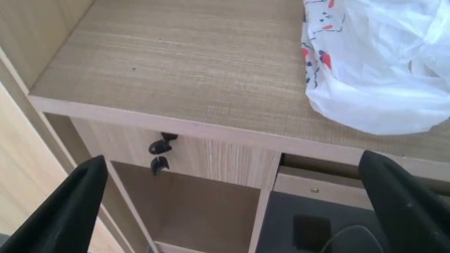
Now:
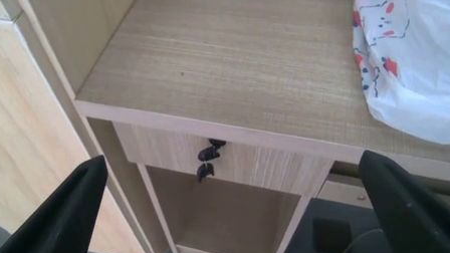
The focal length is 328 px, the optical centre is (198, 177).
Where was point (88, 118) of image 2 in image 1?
[46, 114]
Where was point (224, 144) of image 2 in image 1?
[176, 137]
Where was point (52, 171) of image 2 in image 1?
[19, 166]
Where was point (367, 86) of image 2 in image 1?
[308, 79]
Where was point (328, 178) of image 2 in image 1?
[280, 170]
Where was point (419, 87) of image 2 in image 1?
[348, 79]
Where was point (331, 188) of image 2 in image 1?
[286, 181]
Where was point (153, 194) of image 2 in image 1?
[123, 189]
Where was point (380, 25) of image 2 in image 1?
[321, 20]
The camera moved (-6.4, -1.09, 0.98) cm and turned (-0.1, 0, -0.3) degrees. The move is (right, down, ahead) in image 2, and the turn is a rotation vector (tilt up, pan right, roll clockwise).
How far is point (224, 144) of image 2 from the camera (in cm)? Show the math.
Same point in image 1: (176, 137)
Lens distortion: small
Without the rotation = (176, 137) rotated by (0.1, 0, 0.3) degrees = (176, 136)
Disparity in x = 176 − 224 = -48 px
Pixels from centre = 176 − 198 = -22 px
Depth = (focal length × move right − pixels from centre × move ahead) ÷ disparity = (328 × (-6.4) − (-22) × 0.98) ÷ (-48) = (-2099.2 − (-21.56)) ÷ (-48) = -2077.64 ÷ (-48) = 43.3 cm
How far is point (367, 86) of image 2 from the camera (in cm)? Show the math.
Same point in image 1: (308, 79)
Lens distortion: small
Without the rotation = (308, 79) rotated by (0.1, 0, 0.3) degrees = (309, 79)
Disparity in x = 309 − 367 = -58 px
Pixels from centre = 309 − 198 = 111 px
Depth = (focal length × move right − pixels from centre × move ahead) ÷ disparity = (328 × (-6.4) − 111 × 0.98) ÷ (-58) = (-2099.2 − 108.78) ÷ (-58) = -2207.98 ÷ (-58) = 38.1 cm
